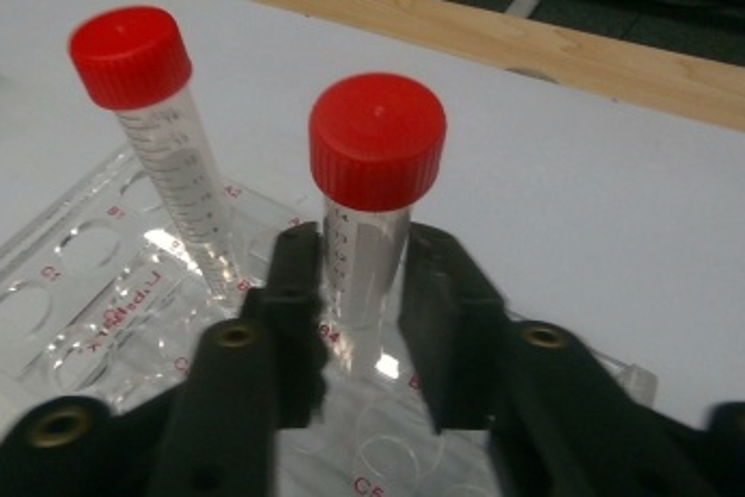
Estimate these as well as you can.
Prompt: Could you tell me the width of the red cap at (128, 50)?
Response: About 2.0 centimeters across.

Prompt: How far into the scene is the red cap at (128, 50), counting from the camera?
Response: Roughly 8.3 centimeters.

